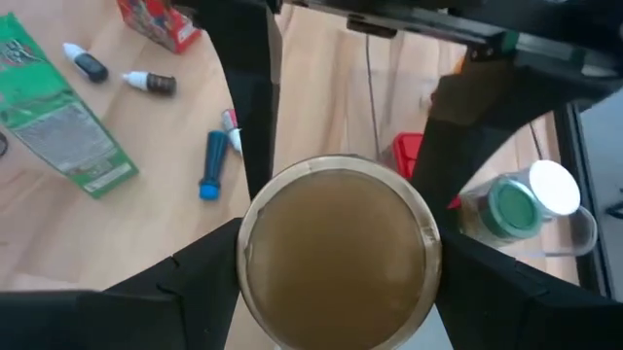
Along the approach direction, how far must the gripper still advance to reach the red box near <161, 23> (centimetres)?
Approximately 25cm

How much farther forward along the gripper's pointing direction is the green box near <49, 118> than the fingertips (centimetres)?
Approximately 8cm

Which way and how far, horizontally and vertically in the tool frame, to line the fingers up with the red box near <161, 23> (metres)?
0.16m left / 0.09m up

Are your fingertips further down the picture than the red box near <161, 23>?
Yes

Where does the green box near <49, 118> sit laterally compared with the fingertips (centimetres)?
16cm left

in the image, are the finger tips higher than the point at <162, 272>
Yes

